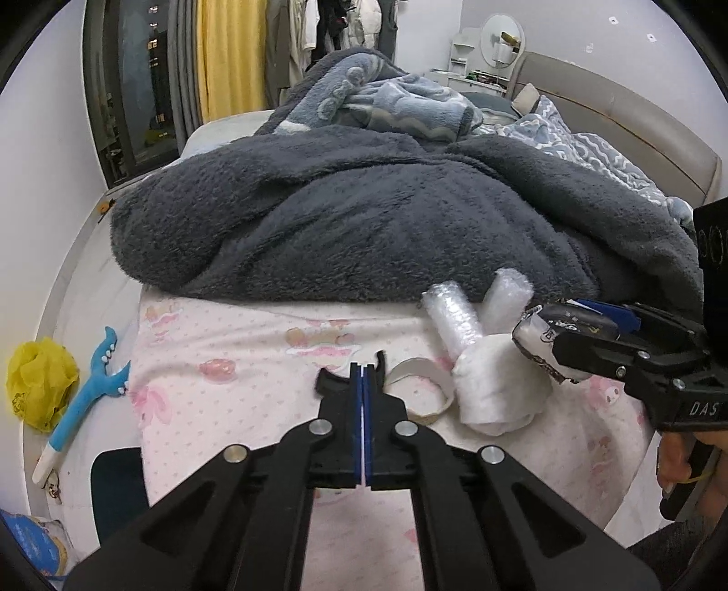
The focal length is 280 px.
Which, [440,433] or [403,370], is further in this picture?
[403,370]

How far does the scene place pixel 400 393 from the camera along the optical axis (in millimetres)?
189

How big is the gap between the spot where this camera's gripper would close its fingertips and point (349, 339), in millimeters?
85

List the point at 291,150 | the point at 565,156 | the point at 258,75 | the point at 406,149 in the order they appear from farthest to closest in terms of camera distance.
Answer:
1. the point at 258,75
2. the point at 565,156
3. the point at 406,149
4. the point at 291,150

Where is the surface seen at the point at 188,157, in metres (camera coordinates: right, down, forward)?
(-0.476, -0.397, 0.582)

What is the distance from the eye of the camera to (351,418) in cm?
8.7

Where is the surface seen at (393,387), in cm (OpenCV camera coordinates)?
(2.2, 6.1, 19.4)

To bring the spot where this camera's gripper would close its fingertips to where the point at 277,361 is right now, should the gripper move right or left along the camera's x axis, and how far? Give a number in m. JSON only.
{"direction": "left", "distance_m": 0.060}

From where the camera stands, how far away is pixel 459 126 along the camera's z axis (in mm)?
394

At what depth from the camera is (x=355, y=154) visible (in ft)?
0.90

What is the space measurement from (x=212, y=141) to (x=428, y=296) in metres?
0.79

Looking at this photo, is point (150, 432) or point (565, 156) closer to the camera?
point (150, 432)

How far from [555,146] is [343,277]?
81.7cm

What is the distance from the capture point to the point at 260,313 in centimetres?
21.4

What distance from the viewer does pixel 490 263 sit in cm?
21.9

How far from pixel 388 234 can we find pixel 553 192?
20.9cm

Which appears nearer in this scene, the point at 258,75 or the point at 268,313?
the point at 268,313

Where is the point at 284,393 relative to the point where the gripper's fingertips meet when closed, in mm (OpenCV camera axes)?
(-52, 27, 47)

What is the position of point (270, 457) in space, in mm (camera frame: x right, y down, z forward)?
(-27, 45, 69)

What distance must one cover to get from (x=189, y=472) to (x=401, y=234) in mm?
241

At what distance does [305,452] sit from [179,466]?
5.77 inches

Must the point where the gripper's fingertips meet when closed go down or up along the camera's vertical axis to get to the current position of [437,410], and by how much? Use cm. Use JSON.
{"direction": "down", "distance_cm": 4.0}

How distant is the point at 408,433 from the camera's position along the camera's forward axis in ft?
0.25

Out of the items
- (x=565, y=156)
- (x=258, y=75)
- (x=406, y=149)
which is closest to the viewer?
(x=406, y=149)

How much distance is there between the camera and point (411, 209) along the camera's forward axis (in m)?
0.23

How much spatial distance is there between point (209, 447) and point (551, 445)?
0.25 meters

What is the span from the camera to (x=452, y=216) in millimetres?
229
